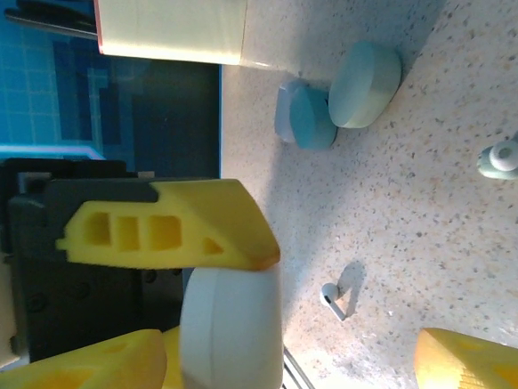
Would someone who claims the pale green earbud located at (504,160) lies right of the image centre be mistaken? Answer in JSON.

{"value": "no"}

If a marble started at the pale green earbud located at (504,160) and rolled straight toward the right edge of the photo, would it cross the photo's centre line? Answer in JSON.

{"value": "no"}

